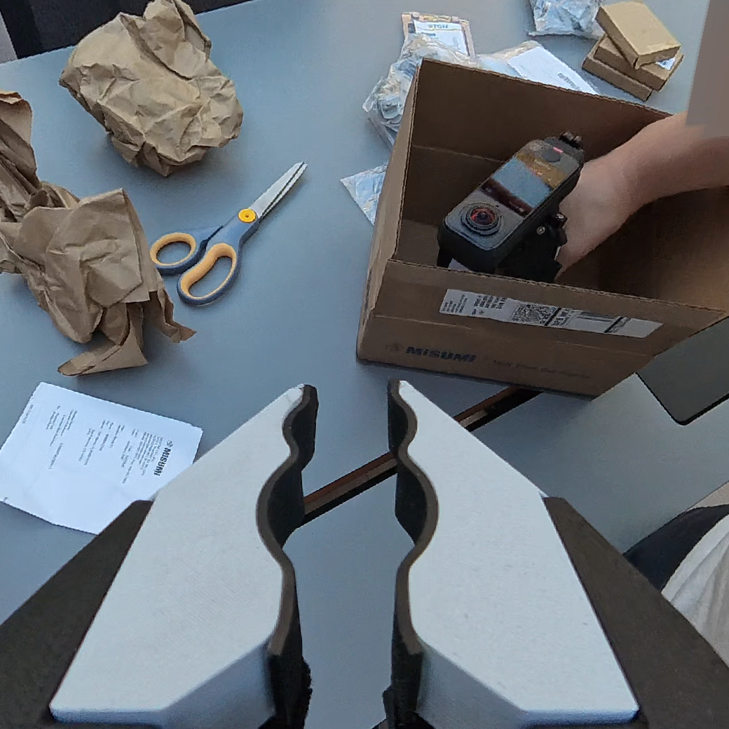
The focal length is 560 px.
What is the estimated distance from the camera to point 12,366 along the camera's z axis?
48.4 cm

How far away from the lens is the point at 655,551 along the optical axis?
445 millimetres

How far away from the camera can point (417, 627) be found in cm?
6.9

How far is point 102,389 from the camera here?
485mm

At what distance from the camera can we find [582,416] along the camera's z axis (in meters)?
0.53

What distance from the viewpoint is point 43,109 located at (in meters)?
0.63

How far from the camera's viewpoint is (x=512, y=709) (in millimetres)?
59

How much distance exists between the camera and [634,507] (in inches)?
19.41

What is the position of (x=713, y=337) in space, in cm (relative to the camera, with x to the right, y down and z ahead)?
(35.9, -1.9, 59.6)

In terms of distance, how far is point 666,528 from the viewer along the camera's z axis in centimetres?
47.1

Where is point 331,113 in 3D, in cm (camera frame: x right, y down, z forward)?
(-3.7, -27.1, 68.2)
